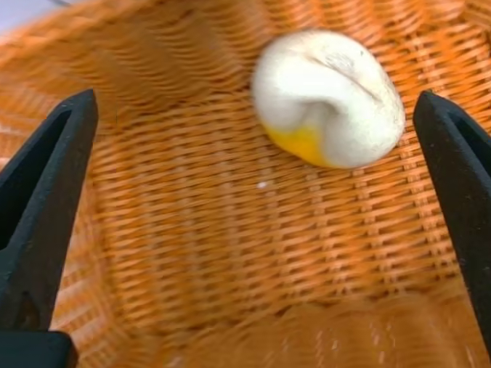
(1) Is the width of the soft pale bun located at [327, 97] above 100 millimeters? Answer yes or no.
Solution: no
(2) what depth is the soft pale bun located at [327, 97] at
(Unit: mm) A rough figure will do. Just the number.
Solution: 191
